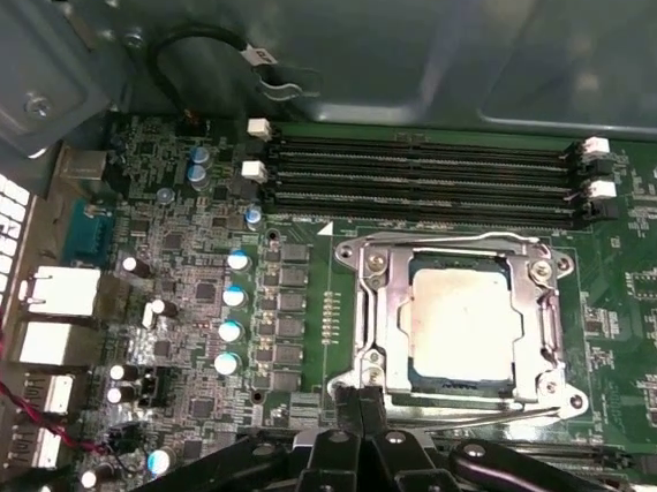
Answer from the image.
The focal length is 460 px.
What's the actual width across the cpu at (460, 318), in inches?
2.0 inches
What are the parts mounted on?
A green circuit board
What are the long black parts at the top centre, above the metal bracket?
They are memory slots.
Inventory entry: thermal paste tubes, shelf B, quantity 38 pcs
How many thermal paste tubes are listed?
38 pcs
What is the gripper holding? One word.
Nothing
